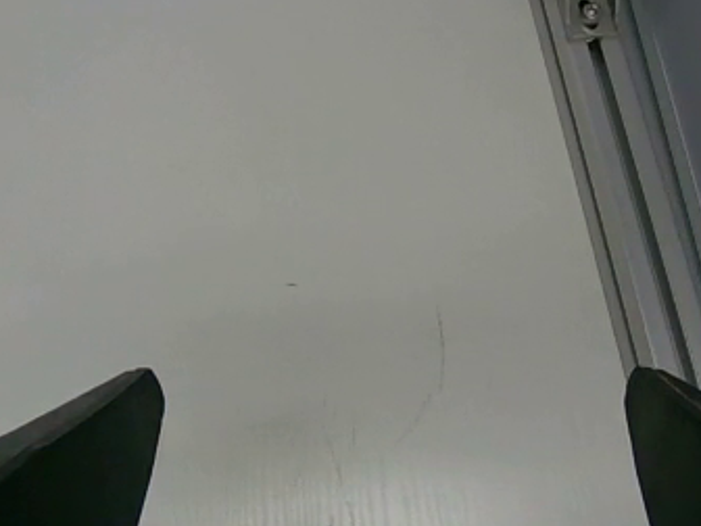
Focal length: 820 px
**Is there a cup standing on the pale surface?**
No, there is no cup on it.

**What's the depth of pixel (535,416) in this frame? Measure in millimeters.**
About 457 millimeters from the camera.

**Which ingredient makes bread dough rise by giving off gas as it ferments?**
Yeast

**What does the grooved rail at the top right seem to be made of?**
It seems to be made of metal, perhaps aluminium.

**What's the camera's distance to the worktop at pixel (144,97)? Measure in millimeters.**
Maybe 545 millimeters.

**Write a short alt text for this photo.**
Scuffed pale surface between two dark gripper fingers

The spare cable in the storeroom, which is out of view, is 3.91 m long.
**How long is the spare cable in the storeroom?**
3.91 m

